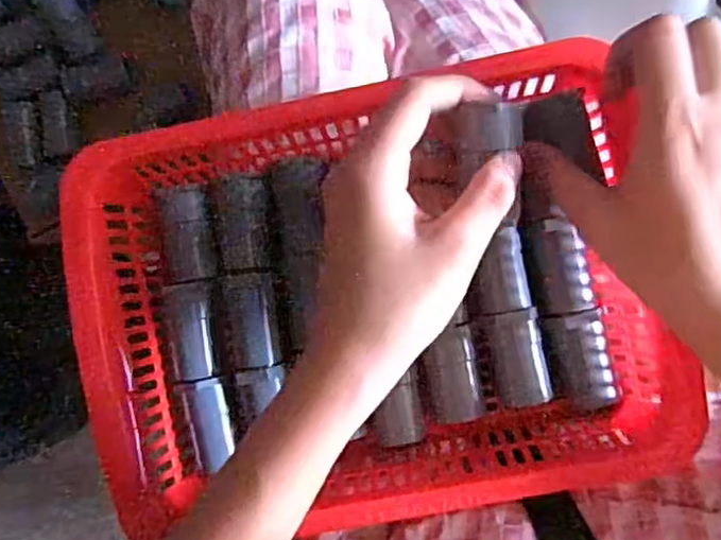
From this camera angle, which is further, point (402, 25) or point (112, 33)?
point (112, 33)

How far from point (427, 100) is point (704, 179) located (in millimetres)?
110

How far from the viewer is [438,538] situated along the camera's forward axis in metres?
0.326

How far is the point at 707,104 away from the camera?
255 mm

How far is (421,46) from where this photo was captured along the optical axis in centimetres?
40.5

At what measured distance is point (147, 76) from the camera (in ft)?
1.718

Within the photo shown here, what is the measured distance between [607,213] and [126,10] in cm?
40.7

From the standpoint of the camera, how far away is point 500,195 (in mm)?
261

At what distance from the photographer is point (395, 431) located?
34.9 centimetres

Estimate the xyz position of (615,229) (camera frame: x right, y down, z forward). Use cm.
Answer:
(10.6, -1.7, 27.8)

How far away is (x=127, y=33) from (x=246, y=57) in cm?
19.5

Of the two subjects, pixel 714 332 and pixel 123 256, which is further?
pixel 123 256

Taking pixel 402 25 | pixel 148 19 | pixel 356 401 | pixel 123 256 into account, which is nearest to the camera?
pixel 356 401

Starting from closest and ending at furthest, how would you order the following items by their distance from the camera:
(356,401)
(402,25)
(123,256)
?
(356,401) → (123,256) → (402,25)

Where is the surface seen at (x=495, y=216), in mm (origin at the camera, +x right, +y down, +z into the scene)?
(52, -21, 259)

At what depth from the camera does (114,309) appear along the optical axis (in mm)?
327

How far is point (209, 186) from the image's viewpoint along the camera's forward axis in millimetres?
355

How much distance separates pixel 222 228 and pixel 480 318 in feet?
0.478

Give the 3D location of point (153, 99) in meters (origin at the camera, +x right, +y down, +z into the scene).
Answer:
(-0.166, -0.137, 0.527)

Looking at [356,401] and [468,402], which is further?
[468,402]

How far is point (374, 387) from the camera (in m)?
0.260

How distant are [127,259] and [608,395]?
0.843ft

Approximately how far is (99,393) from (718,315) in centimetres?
27.5
